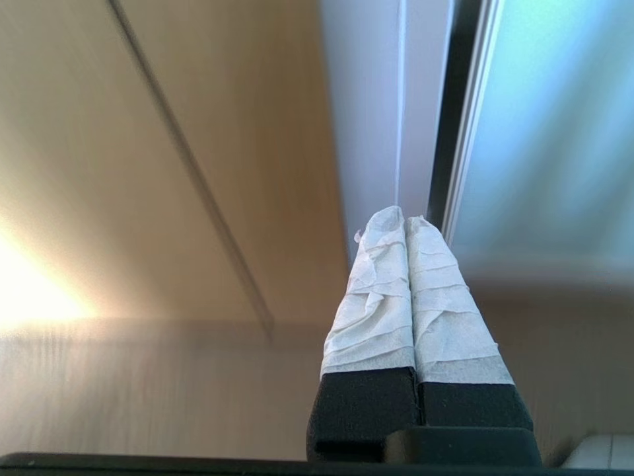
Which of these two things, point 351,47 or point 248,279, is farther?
point 248,279

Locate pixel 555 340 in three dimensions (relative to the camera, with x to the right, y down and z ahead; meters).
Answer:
(0.463, 0.198, 0.789)

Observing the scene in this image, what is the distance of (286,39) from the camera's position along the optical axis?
348 millimetres

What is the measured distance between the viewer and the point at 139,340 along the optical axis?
0.87 metres

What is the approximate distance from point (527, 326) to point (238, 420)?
57.1 centimetres

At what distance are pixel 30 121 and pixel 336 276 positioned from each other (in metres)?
0.40

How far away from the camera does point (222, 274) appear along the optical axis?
650mm

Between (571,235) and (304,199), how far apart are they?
1.703ft

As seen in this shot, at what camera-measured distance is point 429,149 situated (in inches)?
23.03

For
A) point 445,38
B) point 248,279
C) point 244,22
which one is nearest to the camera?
point 244,22

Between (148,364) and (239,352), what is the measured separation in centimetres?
17.1

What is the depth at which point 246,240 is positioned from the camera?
579 millimetres

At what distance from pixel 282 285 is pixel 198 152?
27.4 centimetres

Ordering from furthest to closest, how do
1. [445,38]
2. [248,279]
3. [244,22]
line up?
[248,279], [445,38], [244,22]

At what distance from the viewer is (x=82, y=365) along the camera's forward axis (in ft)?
2.82

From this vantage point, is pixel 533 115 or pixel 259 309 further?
pixel 259 309

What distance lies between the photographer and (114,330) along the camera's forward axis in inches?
34.03

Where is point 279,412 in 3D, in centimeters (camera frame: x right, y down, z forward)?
(-6.4, 30.5, 76.0)

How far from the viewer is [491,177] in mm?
639

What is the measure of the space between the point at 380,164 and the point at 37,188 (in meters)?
0.42

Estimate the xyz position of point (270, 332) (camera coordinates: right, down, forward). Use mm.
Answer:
(-84, 174, 809)

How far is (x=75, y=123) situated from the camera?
0.44 meters
